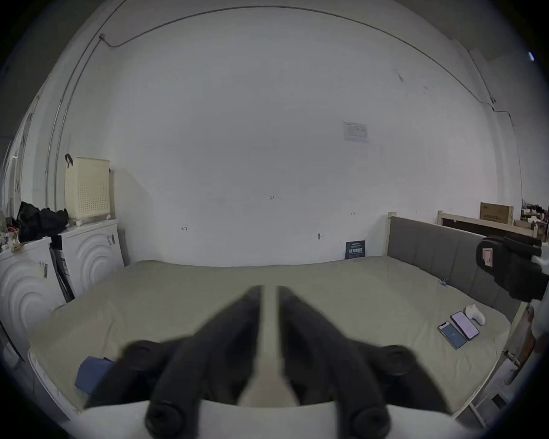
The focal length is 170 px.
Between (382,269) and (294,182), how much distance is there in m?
0.81

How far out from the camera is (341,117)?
3.526ft

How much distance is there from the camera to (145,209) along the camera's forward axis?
1087 millimetres

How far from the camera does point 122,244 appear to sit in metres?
1.10

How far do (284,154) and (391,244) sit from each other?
103.2 centimetres

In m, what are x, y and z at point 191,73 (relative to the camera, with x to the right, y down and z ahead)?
(-0.676, -1.193, 0.955)

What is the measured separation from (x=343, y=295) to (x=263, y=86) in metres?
1.43

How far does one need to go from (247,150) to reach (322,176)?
54.6cm

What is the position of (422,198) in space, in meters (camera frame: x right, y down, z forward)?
(1.379, -0.191, 1.211)

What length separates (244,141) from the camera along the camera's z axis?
1.07 m

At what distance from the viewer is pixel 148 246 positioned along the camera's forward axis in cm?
112.2

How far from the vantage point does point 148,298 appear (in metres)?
0.63

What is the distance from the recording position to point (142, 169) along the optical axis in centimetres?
104.5

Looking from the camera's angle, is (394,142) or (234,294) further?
(394,142)

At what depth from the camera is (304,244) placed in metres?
1.19

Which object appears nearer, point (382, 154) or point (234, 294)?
point (234, 294)

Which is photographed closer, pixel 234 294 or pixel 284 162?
pixel 234 294

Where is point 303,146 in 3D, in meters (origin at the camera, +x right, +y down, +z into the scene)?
(0.197, -0.502, 1.097)

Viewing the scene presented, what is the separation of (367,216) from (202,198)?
3.983 ft

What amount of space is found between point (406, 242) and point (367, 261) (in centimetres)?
30.6

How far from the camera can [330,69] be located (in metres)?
1.00
